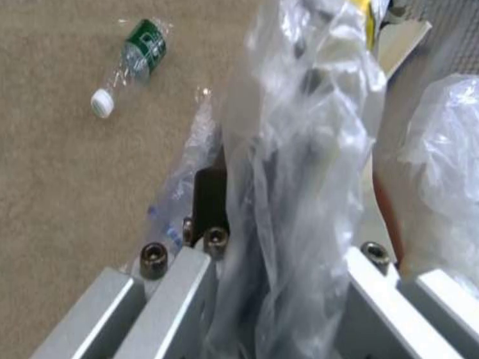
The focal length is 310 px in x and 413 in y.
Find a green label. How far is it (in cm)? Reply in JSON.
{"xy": [147, 38], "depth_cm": 52.5}
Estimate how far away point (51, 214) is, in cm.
41.8
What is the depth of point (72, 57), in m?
0.493
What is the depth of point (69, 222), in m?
0.425
